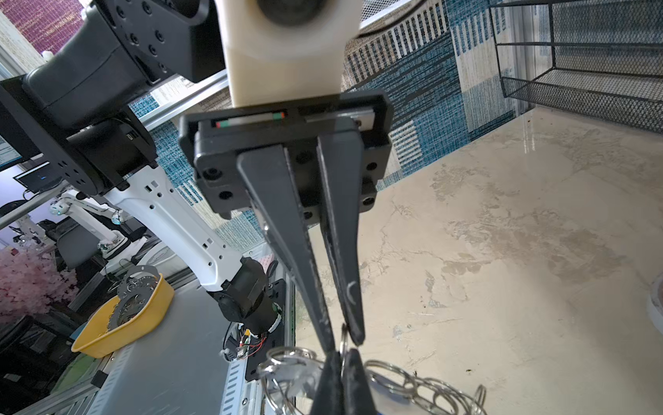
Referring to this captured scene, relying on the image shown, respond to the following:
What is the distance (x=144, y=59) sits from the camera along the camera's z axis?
0.197m

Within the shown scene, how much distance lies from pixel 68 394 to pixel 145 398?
0.291 meters

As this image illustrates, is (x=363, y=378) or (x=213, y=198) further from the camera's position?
(x=213, y=198)

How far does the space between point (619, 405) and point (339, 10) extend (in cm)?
38.6

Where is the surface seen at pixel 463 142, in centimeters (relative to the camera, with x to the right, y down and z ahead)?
(38.2, -17.5, 74.6)

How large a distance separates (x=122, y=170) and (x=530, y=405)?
53.8cm

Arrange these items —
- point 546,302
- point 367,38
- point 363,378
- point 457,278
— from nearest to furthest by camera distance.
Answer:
point 363,378, point 546,302, point 457,278, point 367,38

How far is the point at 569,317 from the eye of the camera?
0.986 feet

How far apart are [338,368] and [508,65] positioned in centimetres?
83.2

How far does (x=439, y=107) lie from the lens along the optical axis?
2.281 ft

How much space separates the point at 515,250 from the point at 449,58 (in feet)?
1.565

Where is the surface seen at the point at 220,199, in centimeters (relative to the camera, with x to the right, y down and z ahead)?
(-5.7, -0.4, 13.9)

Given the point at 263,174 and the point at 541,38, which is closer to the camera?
the point at 263,174

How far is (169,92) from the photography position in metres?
0.613

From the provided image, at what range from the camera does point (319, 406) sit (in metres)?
0.066

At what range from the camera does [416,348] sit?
0.361 meters

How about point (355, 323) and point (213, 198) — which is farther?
point (213, 198)

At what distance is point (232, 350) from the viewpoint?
0.511 m

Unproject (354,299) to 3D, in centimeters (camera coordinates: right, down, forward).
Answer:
(0.9, 3.3, 9.9)

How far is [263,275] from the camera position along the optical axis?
0.485m

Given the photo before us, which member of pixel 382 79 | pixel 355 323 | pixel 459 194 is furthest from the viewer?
pixel 382 79

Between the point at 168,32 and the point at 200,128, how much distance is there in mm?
96

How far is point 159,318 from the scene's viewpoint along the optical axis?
714mm
